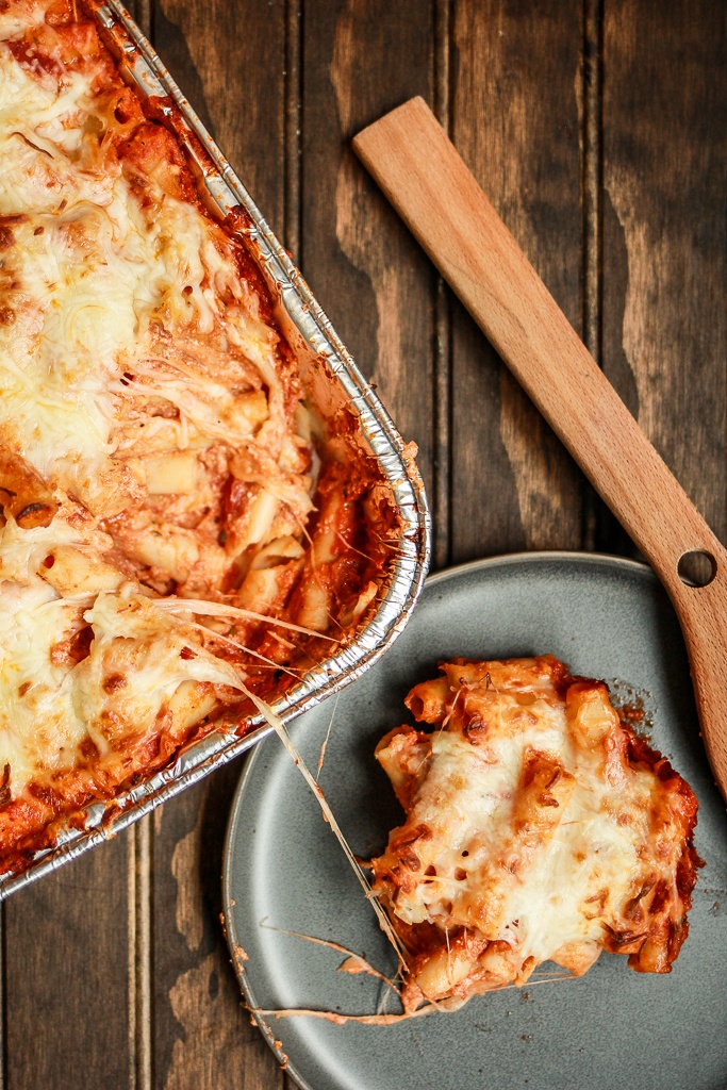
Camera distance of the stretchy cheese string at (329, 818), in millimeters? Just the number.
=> 438
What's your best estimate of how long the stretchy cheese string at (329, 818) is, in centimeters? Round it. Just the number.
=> 12
